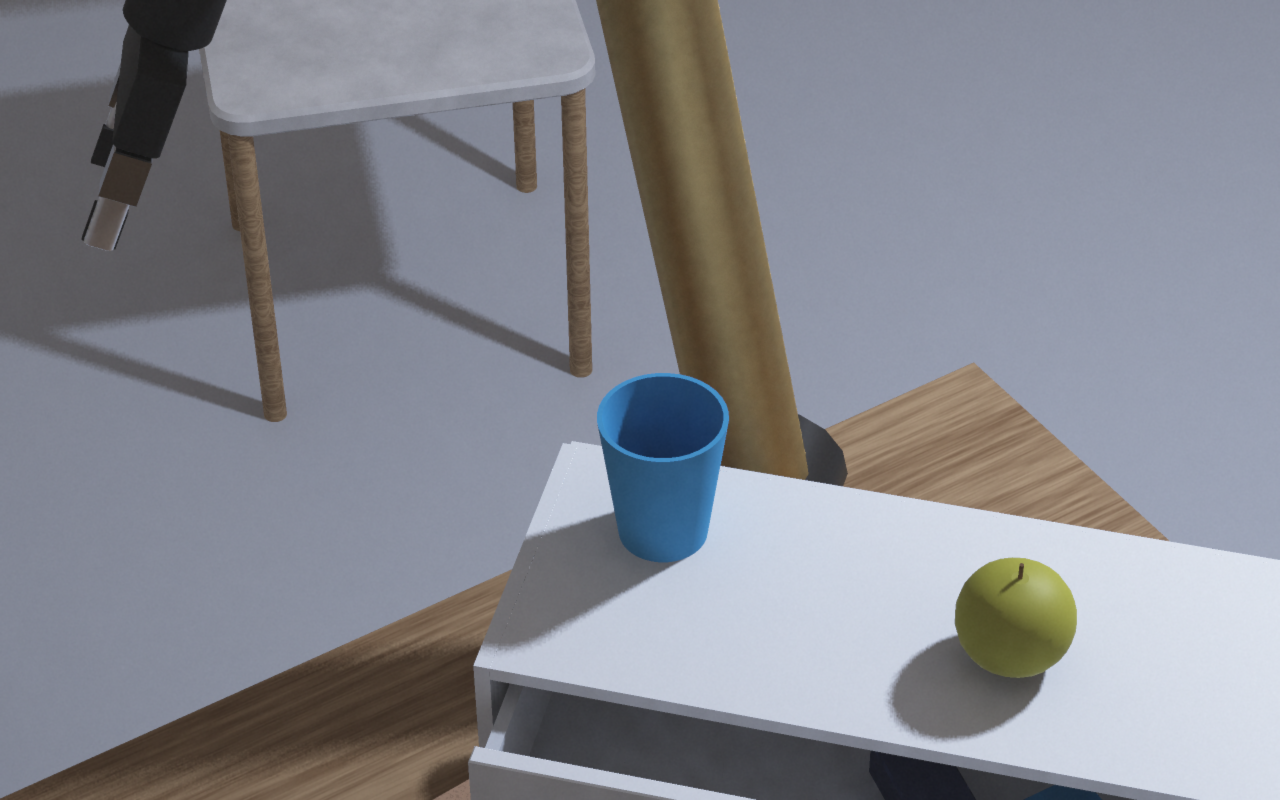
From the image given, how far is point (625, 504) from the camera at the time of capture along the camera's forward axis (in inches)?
63.53

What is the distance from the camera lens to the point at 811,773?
1.64 meters

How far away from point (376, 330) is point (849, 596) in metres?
2.05

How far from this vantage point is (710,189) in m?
1.91

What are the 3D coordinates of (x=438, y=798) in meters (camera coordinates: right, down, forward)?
(-0.144, 0.284, 2.039)

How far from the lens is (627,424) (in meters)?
1.64

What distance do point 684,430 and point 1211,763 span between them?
1.150 feet

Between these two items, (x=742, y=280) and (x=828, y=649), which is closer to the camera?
(x=828, y=649)

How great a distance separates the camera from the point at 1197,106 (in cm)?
394.6

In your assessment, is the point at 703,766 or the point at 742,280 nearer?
the point at 703,766

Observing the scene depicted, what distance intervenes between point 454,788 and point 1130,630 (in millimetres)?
623

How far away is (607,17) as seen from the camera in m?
1.85

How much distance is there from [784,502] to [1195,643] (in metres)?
0.25

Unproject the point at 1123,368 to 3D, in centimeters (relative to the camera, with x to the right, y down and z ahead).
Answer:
(59.9, -3.9, 354.2)

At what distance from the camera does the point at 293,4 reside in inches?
131.30

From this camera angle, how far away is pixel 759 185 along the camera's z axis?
382.2 centimetres

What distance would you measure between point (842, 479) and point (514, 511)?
1246 millimetres

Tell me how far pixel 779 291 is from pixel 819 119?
374 mm

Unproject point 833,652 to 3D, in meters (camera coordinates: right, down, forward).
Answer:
(0.107, 0.140, 1.587)

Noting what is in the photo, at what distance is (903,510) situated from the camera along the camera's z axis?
5.481 feet
